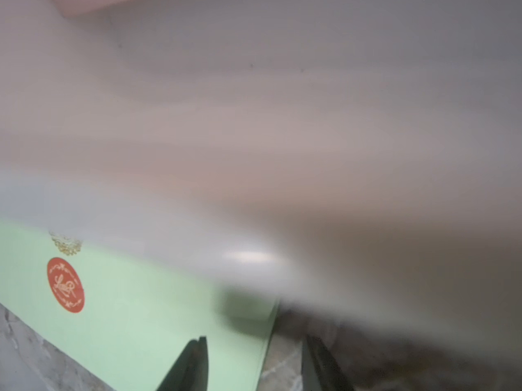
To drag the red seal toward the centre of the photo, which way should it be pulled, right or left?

Right.

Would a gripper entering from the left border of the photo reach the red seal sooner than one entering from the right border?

Yes.

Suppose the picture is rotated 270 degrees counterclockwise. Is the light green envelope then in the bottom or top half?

Top.

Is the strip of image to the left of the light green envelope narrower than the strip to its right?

Yes.

